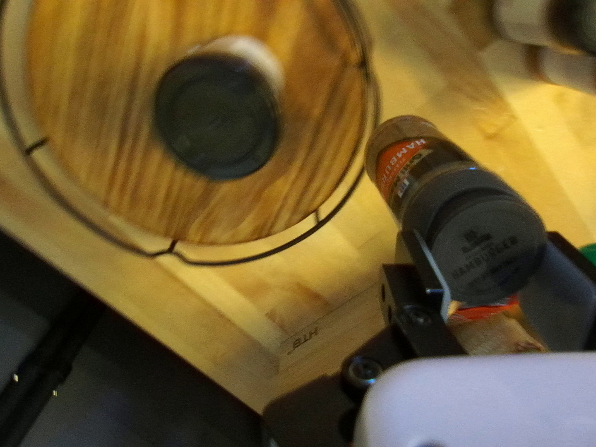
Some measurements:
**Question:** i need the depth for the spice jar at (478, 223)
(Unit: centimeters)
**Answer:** It's 14.7 centimeters away.

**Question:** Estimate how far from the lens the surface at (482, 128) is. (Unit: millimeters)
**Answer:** Close to 344 millimeters.

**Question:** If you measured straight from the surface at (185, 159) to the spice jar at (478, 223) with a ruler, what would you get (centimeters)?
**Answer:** Roughly 12.2 centimeters in a straight line.

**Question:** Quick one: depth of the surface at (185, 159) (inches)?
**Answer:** I'd say 7.5 inches.

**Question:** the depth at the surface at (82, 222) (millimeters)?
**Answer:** It's about 371 millimeters away.

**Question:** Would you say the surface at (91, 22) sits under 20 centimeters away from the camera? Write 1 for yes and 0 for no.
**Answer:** 0

